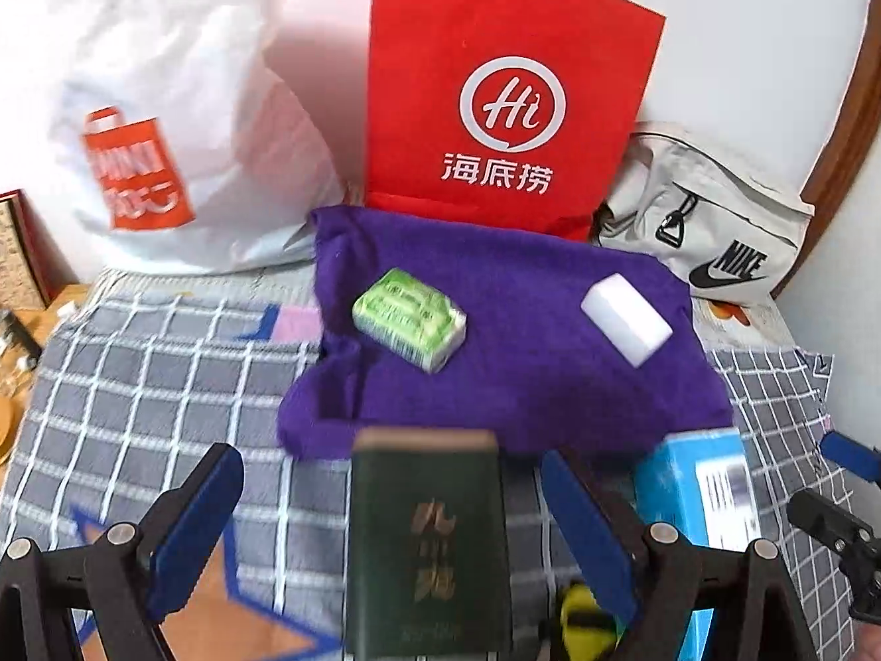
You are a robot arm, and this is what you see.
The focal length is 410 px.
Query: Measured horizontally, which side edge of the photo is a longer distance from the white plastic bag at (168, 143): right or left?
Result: Right
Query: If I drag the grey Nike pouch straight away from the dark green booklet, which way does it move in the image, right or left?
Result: Right
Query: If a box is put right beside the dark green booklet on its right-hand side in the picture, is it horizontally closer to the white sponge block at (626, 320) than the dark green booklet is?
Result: Yes
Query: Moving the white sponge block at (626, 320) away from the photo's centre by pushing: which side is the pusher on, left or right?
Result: Left
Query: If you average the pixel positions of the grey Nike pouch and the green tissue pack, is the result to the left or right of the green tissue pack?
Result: Right
